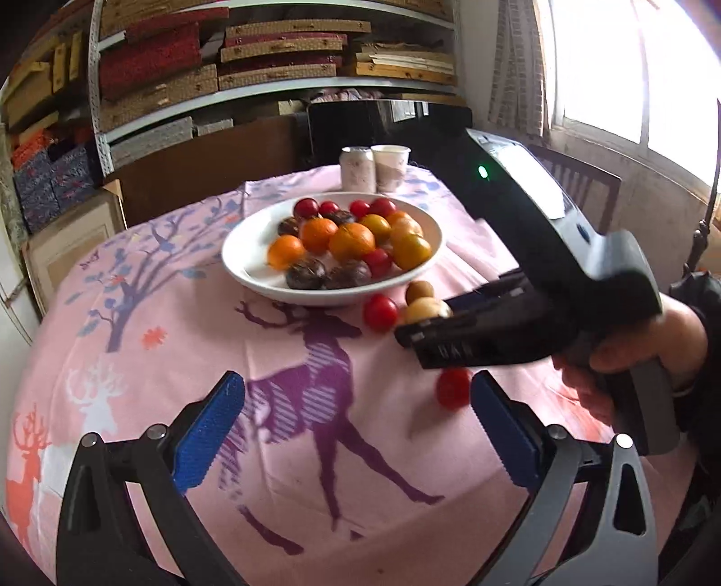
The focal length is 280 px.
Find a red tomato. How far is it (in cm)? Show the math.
Position in the image: (379, 310)
Edge pixels: (369, 326), (392, 300)
Span in pixels = √((392 - 369)² + (326 - 300)²) = 35 px
True span ≈ 2.9 cm
Depth = focal length × true span / span in pixels = 280 × 2.9 / 35 = 23.2 cm
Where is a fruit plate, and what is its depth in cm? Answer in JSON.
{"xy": [246, 244], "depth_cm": 32.5}
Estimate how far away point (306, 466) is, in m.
0.15
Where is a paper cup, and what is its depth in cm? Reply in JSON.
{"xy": [391, 157], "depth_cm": 45.6}
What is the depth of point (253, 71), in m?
0.82
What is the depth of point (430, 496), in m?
0.13
